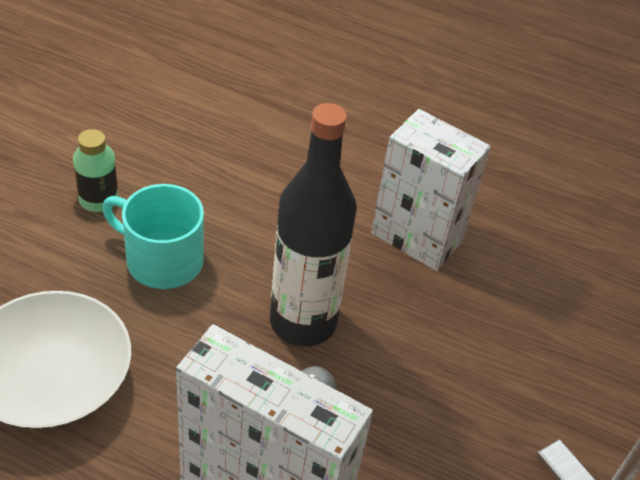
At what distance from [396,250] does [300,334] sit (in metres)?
0.189

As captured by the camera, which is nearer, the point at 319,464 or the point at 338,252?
the point at 319,464

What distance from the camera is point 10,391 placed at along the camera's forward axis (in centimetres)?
97.2

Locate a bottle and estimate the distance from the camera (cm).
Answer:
(94, 170), 110.0 cm

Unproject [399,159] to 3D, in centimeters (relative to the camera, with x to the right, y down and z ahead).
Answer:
(8.8, -8.9, 106.0)

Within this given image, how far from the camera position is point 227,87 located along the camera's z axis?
132.5cm

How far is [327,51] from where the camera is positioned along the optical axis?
1.399 m

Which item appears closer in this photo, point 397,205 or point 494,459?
point 494,459

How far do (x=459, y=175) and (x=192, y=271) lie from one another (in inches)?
12.50

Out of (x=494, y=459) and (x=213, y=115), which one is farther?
(x=213, y=115)

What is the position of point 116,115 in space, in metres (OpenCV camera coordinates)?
(-0.269, -0.165, 1.267)

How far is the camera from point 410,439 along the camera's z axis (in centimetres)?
98.1

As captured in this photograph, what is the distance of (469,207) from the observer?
1.112 metres

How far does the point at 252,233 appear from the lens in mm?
1150

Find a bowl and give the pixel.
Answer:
(58, 358)

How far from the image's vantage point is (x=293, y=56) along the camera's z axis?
138.4 centimetres

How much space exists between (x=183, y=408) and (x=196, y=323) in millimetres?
244

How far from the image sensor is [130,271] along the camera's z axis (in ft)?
3.573

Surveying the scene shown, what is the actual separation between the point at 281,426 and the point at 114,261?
427 mm
